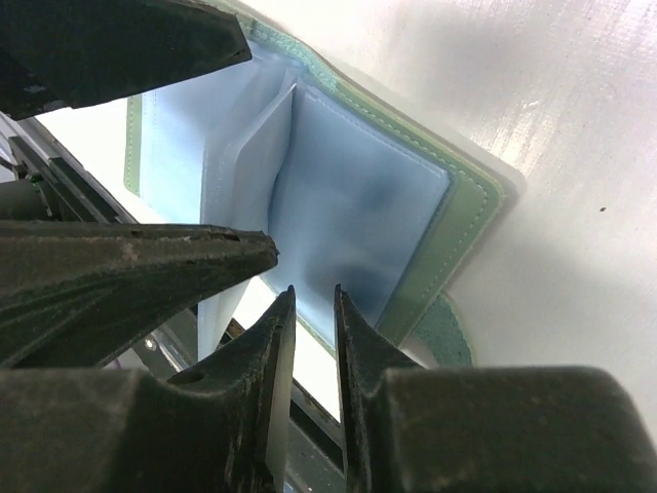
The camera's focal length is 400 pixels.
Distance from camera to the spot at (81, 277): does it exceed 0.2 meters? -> no
